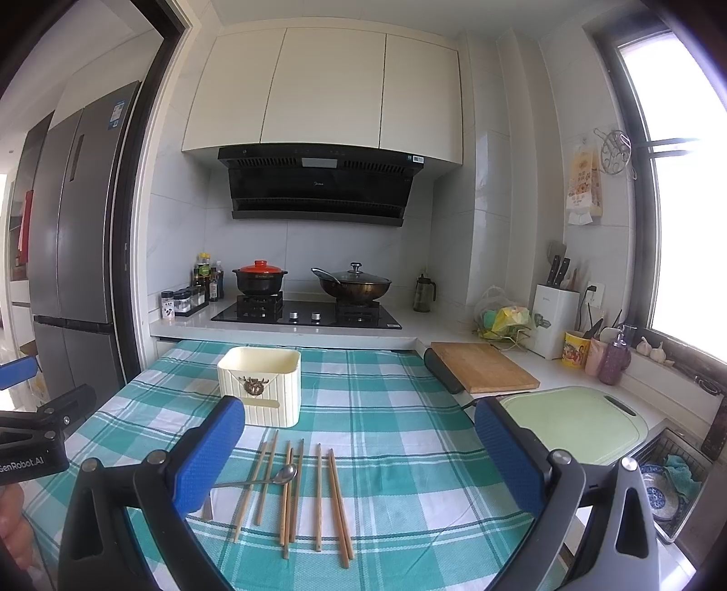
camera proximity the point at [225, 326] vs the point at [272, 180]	the point at [225, 326]
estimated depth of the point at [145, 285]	820 mm
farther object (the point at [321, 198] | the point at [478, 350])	the point at [321, 198]
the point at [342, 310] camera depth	1179 mm
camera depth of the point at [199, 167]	1114 mm
